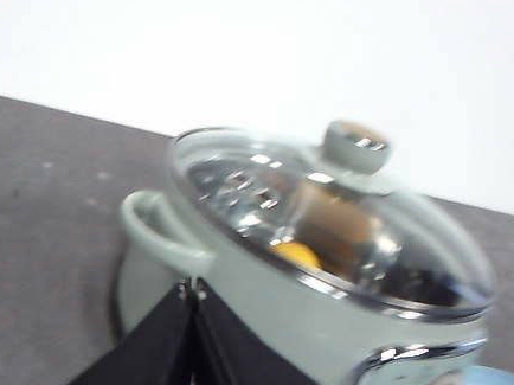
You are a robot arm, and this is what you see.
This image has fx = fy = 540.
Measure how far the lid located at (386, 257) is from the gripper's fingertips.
approx. 35 centimetres
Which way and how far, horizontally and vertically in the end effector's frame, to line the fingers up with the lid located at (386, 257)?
right by 16 centimetres, then down by 14 centimetres
